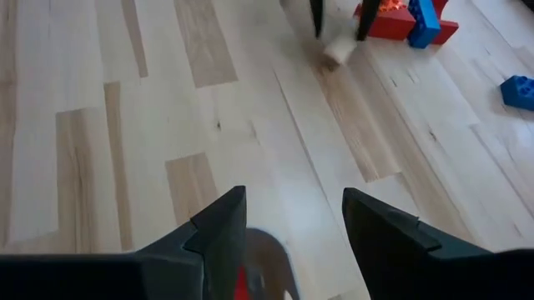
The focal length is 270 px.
The horizontal direction the red block at (394, 23) must move in the image to reach the blue block at (518, 87) is right.
The vertical direction in the image that takes the gripper away from the blue block at (518, 87) is down.
The vertical direction in the image that takes the gripper away from the red block at (394, 23) is down.
